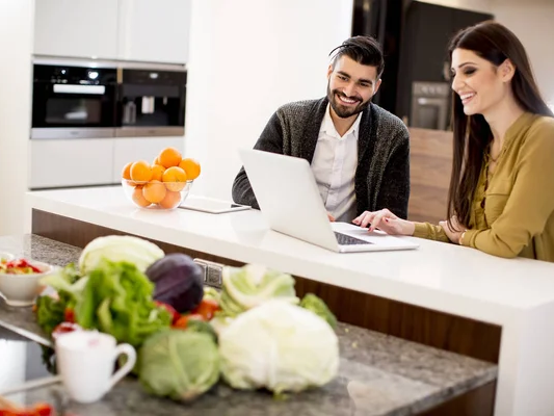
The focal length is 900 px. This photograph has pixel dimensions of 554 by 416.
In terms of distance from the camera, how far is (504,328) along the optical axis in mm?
1846

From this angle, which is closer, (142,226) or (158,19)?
(142,226)

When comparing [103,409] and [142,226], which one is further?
[142,226]

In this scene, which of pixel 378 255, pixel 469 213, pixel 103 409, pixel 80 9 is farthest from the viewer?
pixel 80 9

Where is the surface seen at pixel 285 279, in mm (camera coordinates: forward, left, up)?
(1772, -16, -141)

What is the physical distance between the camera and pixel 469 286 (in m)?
1.98

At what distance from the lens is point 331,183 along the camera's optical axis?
3.33 m

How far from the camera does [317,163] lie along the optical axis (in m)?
3.37

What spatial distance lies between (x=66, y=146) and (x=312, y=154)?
2315mm

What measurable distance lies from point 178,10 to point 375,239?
143 inches

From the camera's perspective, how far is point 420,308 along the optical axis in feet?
6.45

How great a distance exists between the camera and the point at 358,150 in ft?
10.9

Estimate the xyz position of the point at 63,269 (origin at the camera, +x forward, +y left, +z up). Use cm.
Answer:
(192, 46, -13)

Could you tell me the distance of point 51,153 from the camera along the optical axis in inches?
203

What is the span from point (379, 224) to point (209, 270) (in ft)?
1.85

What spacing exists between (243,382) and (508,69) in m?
1.34

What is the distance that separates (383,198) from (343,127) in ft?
1.00

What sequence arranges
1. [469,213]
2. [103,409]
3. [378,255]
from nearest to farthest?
[103,409] < [378,255] < [469,213]

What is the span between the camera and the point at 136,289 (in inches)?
64.0

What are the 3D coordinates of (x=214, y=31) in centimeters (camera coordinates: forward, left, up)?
(624, 43, 122)

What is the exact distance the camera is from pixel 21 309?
2012mm

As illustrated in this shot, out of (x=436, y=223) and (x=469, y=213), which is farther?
(x=436, y=223)

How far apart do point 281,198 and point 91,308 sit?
34.3 inches
